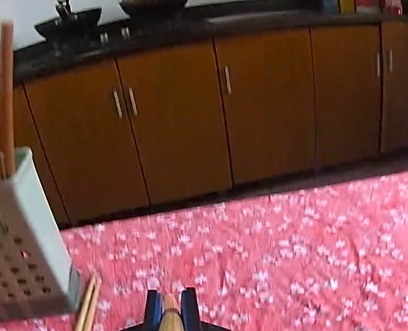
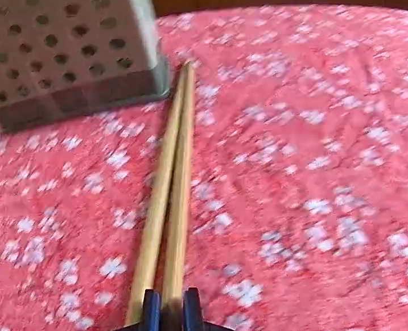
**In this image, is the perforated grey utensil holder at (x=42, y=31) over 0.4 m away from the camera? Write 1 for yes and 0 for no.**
0

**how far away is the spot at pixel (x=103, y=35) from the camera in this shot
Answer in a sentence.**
The spot at pixel (x=103, y=35) has a depth from the camera of 0.19 m.

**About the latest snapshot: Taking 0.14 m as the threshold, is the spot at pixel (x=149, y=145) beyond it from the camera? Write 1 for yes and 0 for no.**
1

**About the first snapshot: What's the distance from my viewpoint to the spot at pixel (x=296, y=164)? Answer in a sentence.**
The spot at pixel (x=296, y=164) appears at a camera distance of 1.61 m.

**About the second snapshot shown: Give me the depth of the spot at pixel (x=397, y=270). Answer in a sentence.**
The spot at pixel (x=397, y=270) lies at roughly 0.12 m from the camera.

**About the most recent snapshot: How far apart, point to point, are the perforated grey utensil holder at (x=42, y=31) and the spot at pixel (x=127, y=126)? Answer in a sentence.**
The Euclidean distance from the perforated grey utensil holder at (x=42, y=31) to the spot at pixel (x=127, y=126) measures 0.08 m.

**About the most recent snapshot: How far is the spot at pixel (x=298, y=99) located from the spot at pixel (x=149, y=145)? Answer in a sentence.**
From the spot at pixel (x=298, y=99) to the spot at pixel (x=149, y=145) it is 0.09 m.

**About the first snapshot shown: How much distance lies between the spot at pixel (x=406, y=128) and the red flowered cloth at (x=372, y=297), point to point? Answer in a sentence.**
The 3D distance between the spot at pixel (x=406, y=128) and the red flowered cloth at (x=372, y=297) comes to 1.70 m.

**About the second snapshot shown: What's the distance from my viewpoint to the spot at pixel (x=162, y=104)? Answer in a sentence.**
The range from the camera to the spot at pixel (x=162, y=104) is 0.22 m.

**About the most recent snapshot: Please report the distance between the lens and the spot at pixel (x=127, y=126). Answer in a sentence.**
Judging by eye, the spot at pixel (x=127, y=126) is 0.21 m from the camera.

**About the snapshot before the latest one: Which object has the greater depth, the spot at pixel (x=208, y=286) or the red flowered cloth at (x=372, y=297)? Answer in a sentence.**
Of the spot at pixel (x=208, y=286) and the red flowered cloth at (x=372, y=297), the camera is farther from the spot at pixel (x=208, y=286).

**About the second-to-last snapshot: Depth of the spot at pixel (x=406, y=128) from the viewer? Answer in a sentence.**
From where the picture was taken, the spot at pixel (x=406, y=128) is about 1.64 m away.

